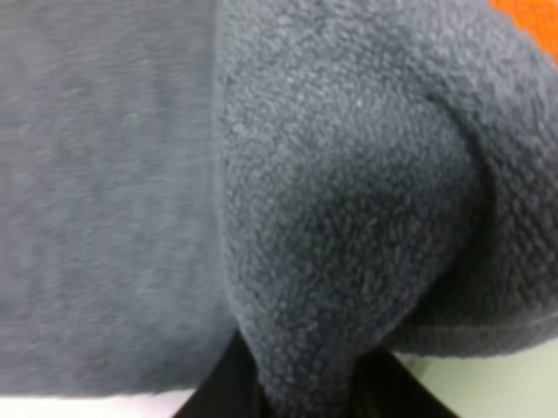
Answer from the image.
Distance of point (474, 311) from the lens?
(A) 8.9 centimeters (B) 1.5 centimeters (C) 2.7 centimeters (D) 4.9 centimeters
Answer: A
